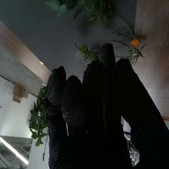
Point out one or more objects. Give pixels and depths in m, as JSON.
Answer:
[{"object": "thin leafy stem", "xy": [136, 52], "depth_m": 0.159}]

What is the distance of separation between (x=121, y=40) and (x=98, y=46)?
4.4cm

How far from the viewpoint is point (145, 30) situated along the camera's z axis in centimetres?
12.8

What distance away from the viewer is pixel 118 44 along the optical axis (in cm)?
15.7

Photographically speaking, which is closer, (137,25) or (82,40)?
(137,25)

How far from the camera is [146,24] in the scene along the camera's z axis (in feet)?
0.399

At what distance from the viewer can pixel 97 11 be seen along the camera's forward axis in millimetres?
129

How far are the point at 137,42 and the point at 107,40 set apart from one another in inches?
1.98

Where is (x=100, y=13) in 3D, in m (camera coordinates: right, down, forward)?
(0.023, -0.060, 0.128)

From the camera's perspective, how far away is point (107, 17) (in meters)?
0.131

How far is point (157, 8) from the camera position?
106 mm

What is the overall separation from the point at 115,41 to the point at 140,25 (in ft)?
0.134

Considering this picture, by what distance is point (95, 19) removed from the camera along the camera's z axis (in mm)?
139

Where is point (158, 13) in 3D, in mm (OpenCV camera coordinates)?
(94, -51, 109)

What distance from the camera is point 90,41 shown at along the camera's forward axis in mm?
173

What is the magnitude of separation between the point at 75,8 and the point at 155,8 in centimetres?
10.9
